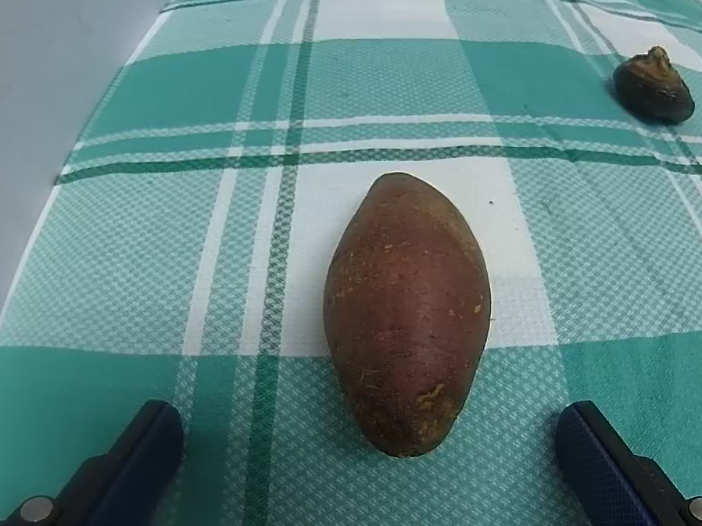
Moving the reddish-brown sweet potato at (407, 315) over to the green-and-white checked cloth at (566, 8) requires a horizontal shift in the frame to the right.
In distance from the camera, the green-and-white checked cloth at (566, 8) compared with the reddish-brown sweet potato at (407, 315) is farther.
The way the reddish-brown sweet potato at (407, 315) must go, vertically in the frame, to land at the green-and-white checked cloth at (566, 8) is up.
